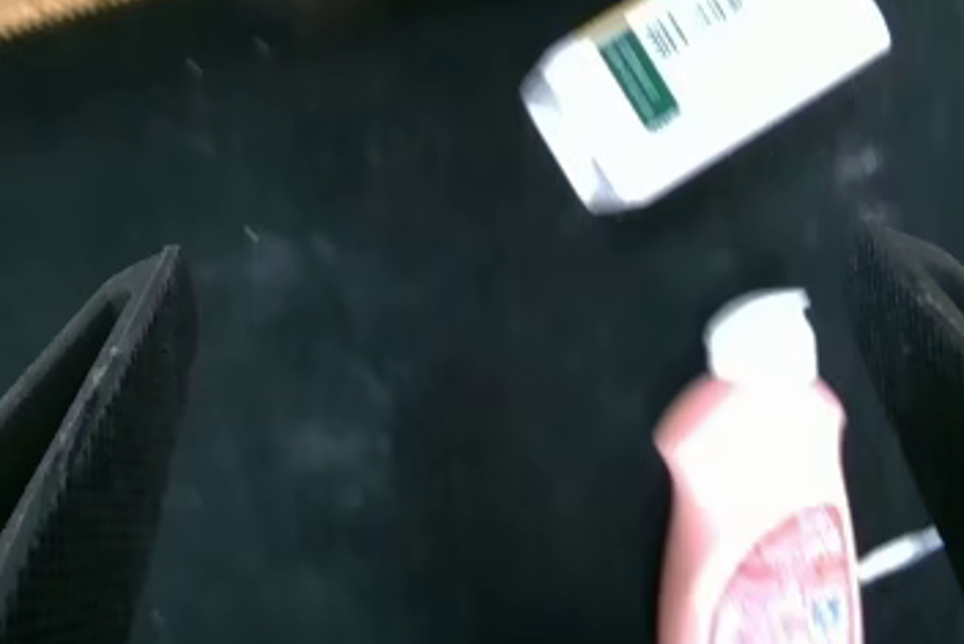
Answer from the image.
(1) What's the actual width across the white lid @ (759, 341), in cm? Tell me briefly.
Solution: Just about 2.8 cm.
